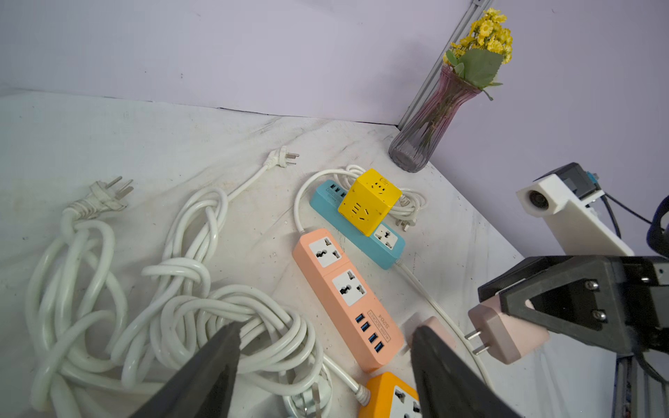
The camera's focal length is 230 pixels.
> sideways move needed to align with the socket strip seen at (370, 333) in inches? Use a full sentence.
Laterally, the socket strip seen at (370, 333) lies away from the gripper tips by 1.7 inches to the right.
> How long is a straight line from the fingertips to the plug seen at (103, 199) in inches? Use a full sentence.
From the fingertips, the distance to the plug seen at (103, 199) comes to 10.6 inches.
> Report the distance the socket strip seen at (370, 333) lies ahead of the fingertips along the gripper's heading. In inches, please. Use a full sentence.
The remaining forward travel before the fingers are even with the socket strip seen at (370, 333) is 4.1 inches.
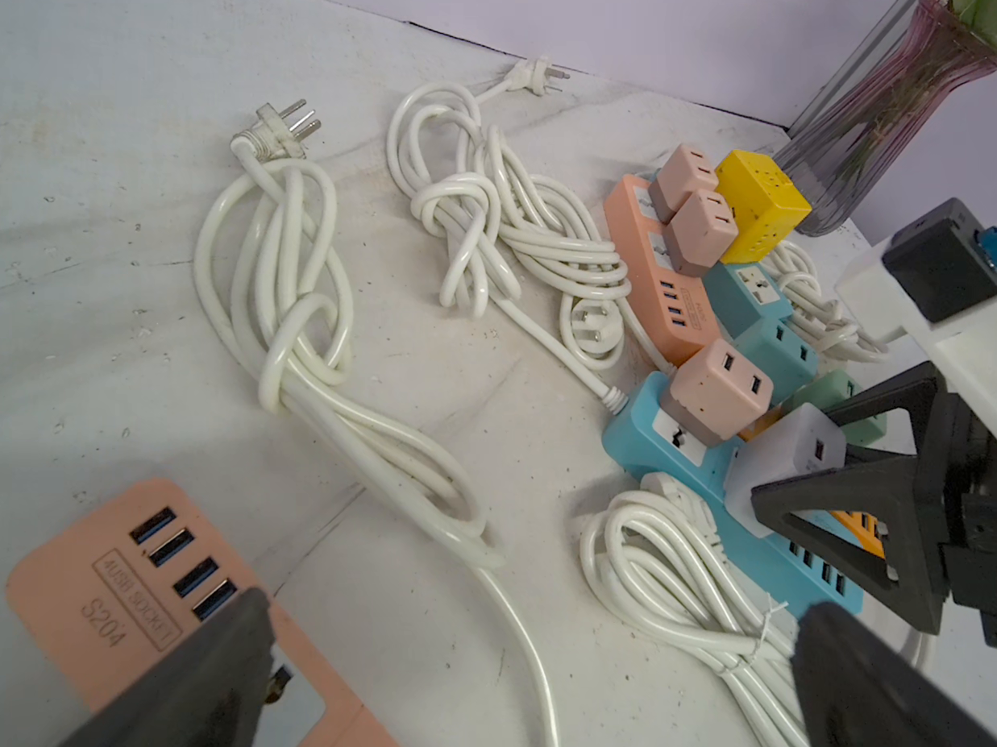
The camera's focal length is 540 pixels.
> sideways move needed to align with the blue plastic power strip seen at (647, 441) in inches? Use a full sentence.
Laterally, the blue plastic power strip seen at (647, 441) lies away from the gripper tips by 2.3 inches to the right.
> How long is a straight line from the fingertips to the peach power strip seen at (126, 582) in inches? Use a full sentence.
From the fingertips, the distance to the peach power strip seen at (126, 582) comes to 6.0 inches.
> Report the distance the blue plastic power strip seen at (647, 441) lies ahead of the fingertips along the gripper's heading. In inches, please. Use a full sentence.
The remaining forward travel before the fingers are even with the blue plastic power strip seen at (647, 441) is 7.0 inches.
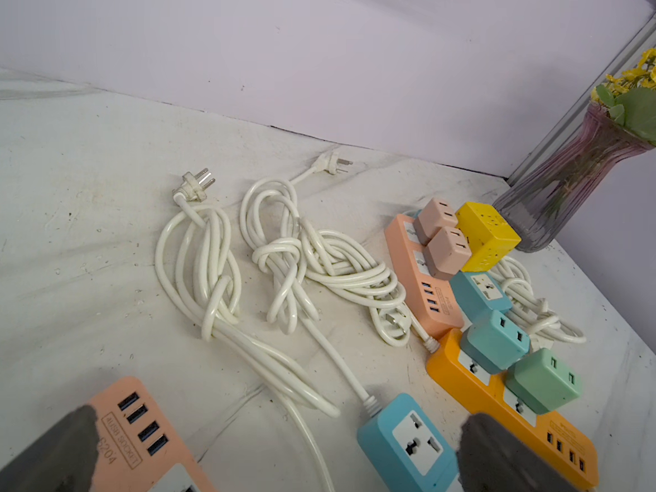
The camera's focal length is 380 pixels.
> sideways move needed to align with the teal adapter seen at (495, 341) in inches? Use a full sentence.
Laterally, the teal adapter seen at (495, 341) lies away from the gripper tips by 7.9 inches to the right.
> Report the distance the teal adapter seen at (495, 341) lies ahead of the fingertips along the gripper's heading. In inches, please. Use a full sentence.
The remaining forward travel before the fingers are even with the teal adapter seen at (495, 341) is 8.2 inches.
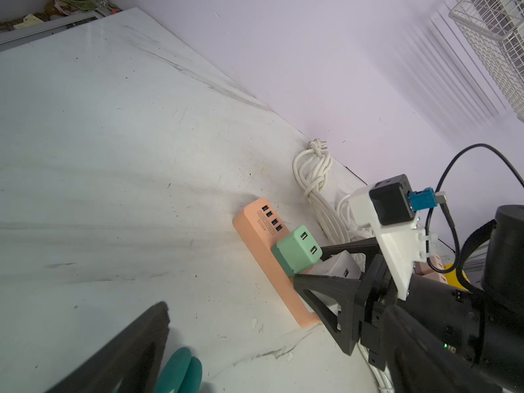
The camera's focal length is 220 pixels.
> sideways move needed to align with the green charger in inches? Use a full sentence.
Laterally, the green charger lies away from the gripper tips by 0.8 inches to the right.
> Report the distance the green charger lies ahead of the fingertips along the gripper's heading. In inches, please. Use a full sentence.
The remaining forward travel before the fingers are even with the green charger is 5.0 inches.
